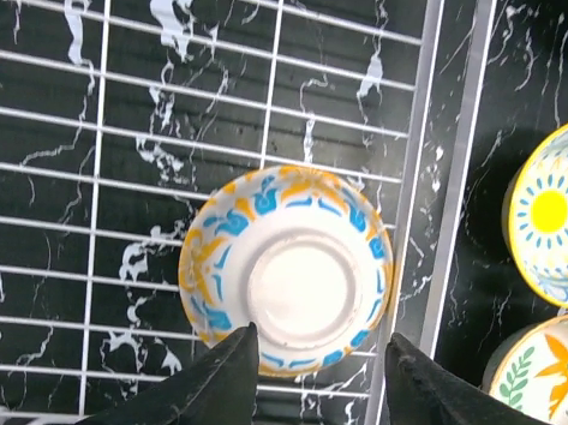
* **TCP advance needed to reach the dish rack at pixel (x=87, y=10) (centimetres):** 20.6
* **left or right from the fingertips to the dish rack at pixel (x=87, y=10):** left
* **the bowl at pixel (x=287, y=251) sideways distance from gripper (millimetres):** left: 16
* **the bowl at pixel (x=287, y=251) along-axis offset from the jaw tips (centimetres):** 6.7
